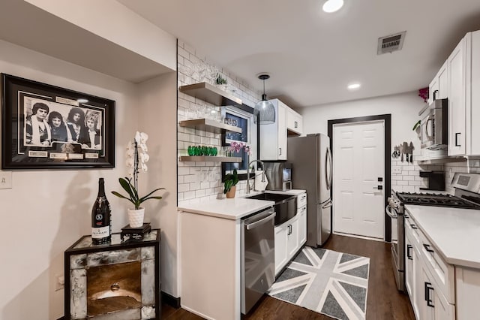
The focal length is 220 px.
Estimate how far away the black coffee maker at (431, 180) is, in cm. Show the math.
Edge pixels: (419, 176), (445, 176)
True size ~ 37.0 cm
Apparent size = 445 - 419 = 26 px
Distance = focal length * true size / apparent size = 220 * 37.0 / 26 = 313.1 cm
